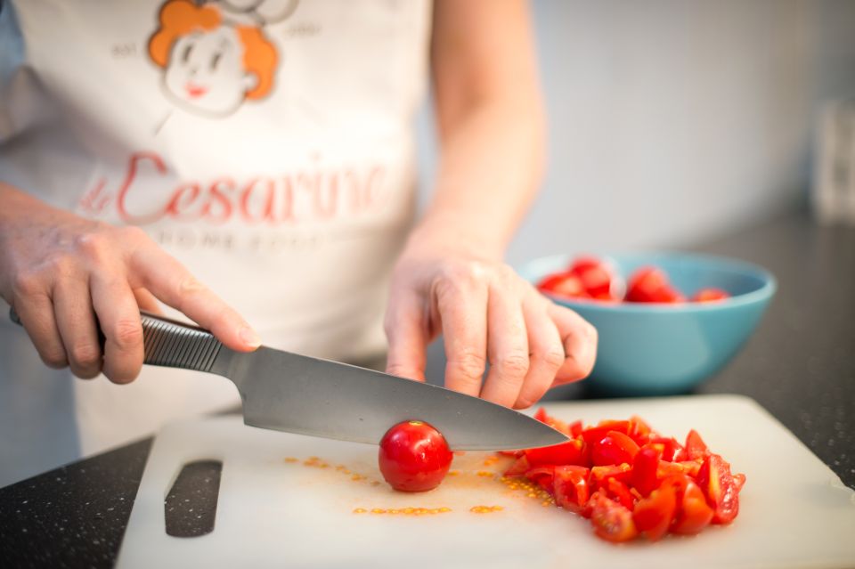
I'd like to know the width of the whole cherry tomato seen at <414, 457>.
a: 26mm
b: 17mm
c: 11mm
d: 40mm
d
the knife handle seen at <169, 344> how wide
26mm
How much is the width of the chef's knife?
a: 23mm
b: 13mm
c: 7mm
d: 42mm
d
closest to cam between the whole cherry tomato seen at <414, 457> and the blue ceramic bowl seen at <669, 328>?
a: the blue ceramic bowl
b: the whole cherry tomato
b
